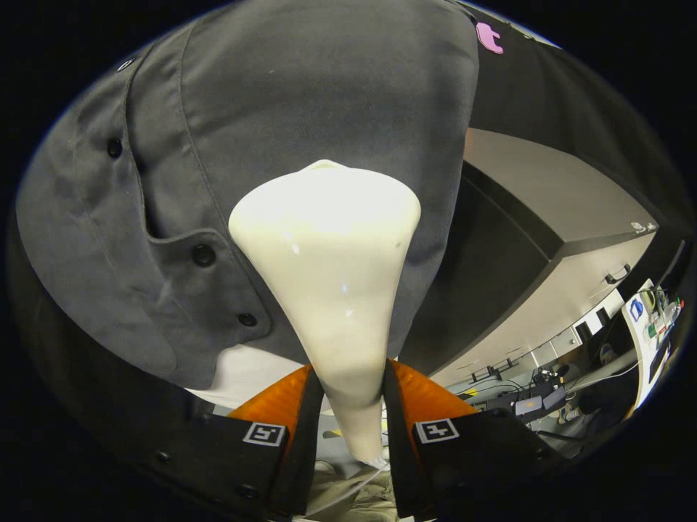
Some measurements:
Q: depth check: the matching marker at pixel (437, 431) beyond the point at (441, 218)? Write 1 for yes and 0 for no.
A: 0
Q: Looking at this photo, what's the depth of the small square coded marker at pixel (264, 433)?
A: 5.7 cm
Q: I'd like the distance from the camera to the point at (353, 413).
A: 11.5 cm
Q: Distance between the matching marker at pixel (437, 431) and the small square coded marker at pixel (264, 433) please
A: 6.0 cm
